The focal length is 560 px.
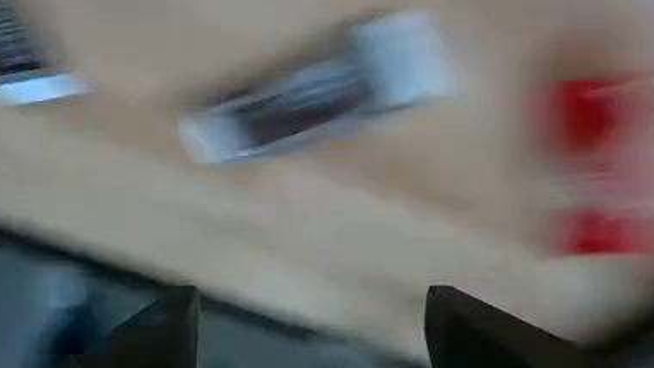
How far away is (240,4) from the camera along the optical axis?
0.557 feet

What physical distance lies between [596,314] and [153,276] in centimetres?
20.9

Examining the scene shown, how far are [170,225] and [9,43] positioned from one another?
0.098m

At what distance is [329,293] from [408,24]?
5.59 inches

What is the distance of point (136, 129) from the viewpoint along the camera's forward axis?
206 millimetres

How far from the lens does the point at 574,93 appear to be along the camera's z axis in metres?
0.182

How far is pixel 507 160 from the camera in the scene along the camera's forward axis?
0.203 meters

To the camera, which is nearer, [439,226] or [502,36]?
[502,36]

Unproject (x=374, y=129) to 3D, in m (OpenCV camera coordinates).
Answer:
(0.016, -0.019, 0.198)

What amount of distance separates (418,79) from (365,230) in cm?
7.6

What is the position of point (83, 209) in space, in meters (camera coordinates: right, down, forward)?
(-0.109, 0.011, 0.241)

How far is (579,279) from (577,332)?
42 mm

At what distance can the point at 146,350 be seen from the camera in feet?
0.240

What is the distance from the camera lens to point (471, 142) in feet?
0.654

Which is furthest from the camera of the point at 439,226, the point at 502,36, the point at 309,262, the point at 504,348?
the point at 309,262

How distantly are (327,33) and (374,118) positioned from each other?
1.39 inches

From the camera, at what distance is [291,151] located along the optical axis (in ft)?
0.682

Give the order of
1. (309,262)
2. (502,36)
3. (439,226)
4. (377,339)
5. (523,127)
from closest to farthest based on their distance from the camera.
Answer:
(502,36) < (523,127) < (439,226) < (309,262) < (377,339)

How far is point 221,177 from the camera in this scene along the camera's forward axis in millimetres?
220

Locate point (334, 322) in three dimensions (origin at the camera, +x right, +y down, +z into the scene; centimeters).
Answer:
(0.4, 7.1, 28.4)

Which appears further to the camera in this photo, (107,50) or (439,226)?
(439,226)

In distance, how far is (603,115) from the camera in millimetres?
186

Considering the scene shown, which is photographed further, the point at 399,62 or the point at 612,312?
the point at 612,312
